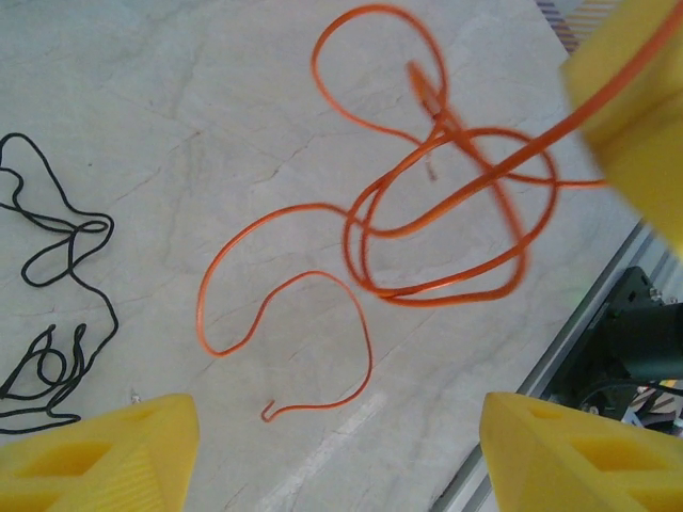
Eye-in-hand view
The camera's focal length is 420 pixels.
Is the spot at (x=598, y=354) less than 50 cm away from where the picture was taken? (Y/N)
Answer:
Y
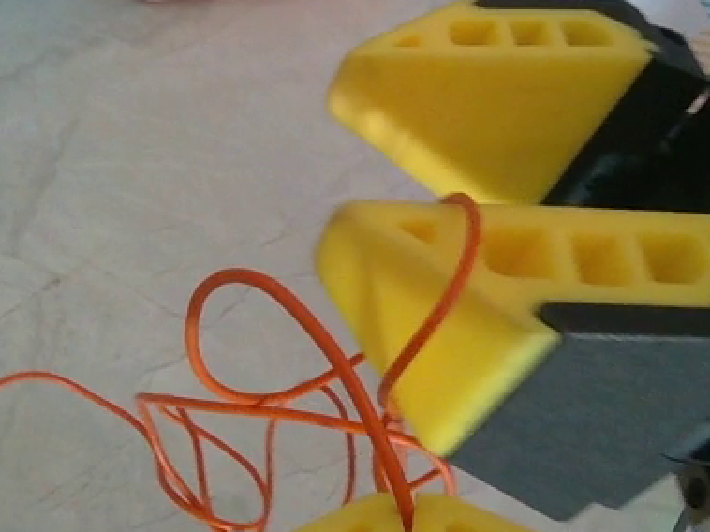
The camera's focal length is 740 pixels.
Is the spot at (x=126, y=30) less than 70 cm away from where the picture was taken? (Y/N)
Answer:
Y
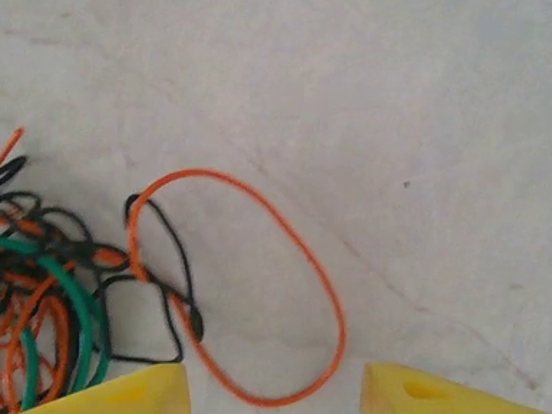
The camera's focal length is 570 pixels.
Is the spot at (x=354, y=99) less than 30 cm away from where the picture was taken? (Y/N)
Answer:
Y
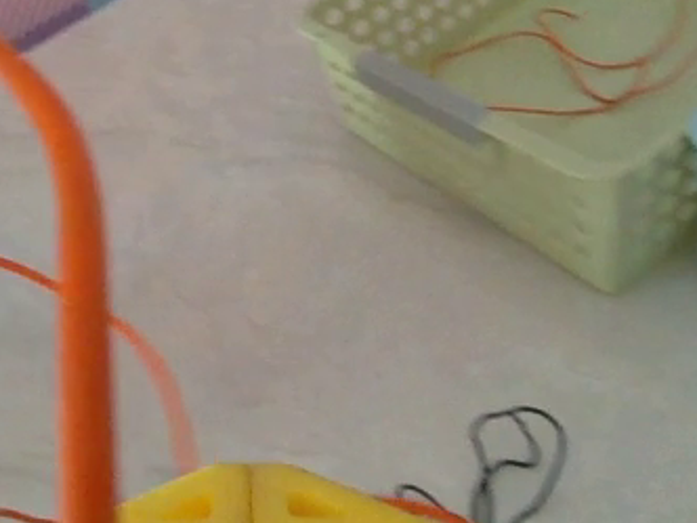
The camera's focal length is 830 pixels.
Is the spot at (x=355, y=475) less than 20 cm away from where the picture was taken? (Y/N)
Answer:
N
